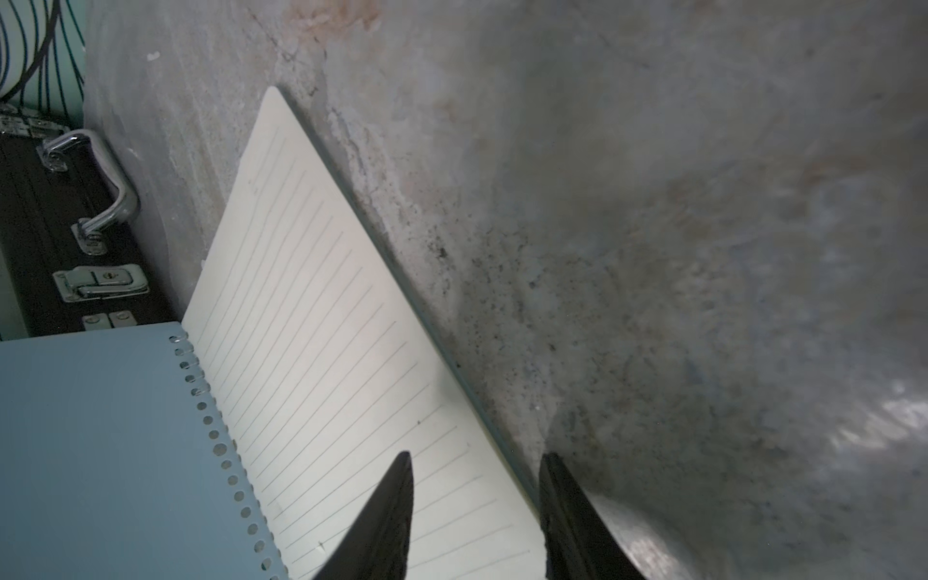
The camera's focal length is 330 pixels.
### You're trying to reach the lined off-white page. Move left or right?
left

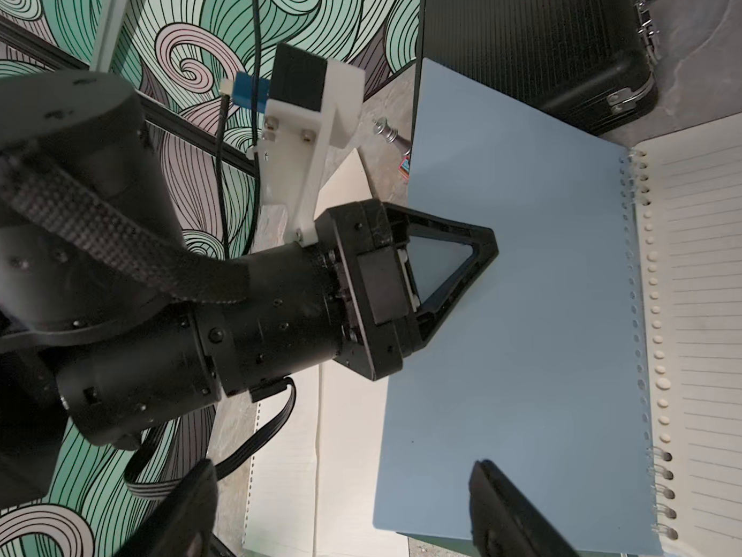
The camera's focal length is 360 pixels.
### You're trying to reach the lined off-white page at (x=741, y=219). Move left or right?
right

